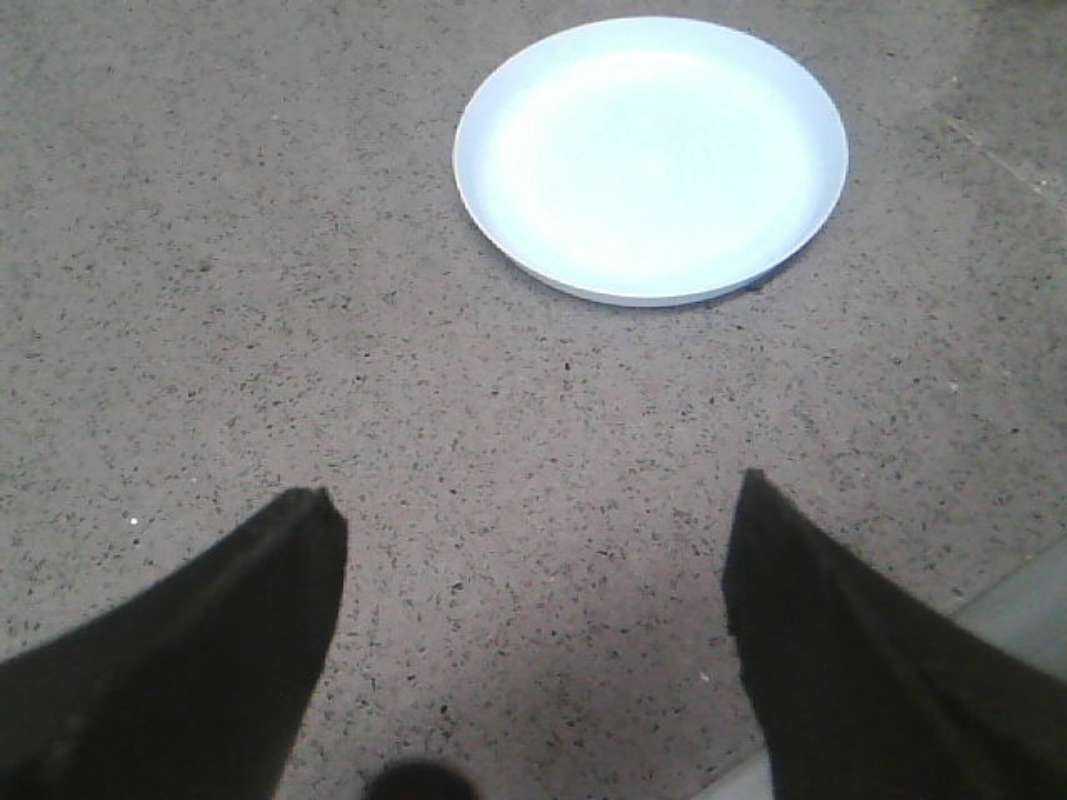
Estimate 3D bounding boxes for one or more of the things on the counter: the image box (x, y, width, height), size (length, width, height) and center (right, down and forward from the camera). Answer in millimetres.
1. white plate: [453, 17, 394, 288]; [175, 175, 18]; [55, -120, 397] mm

